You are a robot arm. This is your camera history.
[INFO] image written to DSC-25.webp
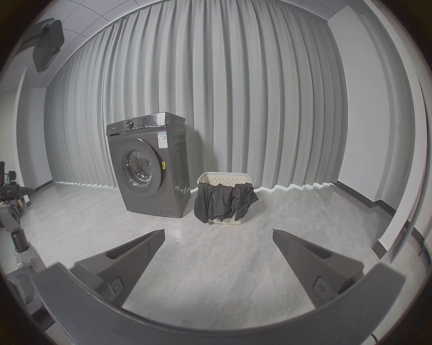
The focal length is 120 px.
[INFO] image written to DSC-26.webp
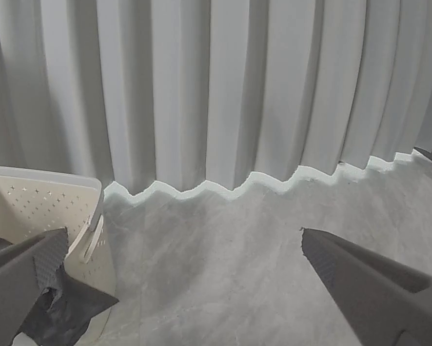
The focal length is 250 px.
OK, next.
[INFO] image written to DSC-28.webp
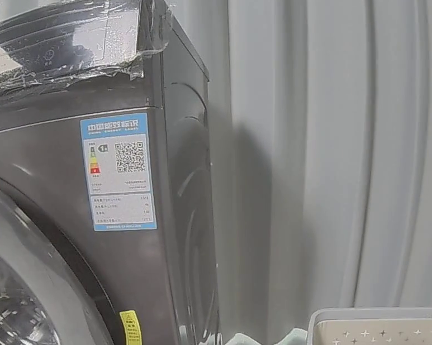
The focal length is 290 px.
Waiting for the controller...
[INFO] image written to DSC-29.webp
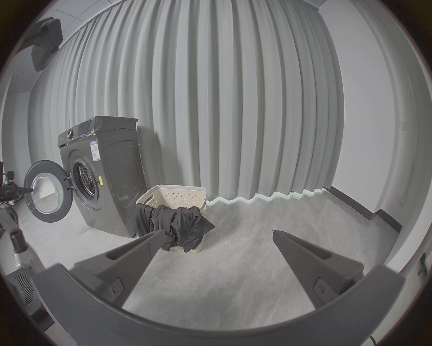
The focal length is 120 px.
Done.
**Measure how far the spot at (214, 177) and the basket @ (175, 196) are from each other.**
0.437m

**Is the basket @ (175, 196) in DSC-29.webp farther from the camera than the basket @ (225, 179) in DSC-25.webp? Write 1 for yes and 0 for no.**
0

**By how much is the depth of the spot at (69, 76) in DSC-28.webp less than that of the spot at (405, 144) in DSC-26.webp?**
0.992m

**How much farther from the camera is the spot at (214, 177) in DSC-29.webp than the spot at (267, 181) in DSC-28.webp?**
0.324m

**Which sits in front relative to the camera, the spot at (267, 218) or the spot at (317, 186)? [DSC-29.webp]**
the spot at (267, 218)

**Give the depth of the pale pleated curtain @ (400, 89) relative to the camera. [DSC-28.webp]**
0.747m

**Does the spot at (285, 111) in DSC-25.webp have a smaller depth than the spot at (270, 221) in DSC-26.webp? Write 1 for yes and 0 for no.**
0

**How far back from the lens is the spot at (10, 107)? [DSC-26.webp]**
0.708m

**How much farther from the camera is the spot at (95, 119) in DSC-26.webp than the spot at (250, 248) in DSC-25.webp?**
0.179m

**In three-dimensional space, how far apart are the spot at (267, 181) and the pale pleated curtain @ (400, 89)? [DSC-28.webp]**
0.477m

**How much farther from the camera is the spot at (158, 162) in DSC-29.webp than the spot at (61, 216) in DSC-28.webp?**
0.793m

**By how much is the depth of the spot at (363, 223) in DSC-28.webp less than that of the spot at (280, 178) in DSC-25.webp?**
0.584m

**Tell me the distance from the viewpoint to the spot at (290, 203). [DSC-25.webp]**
1.089m

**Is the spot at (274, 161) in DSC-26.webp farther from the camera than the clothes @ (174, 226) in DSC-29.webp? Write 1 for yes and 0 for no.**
1

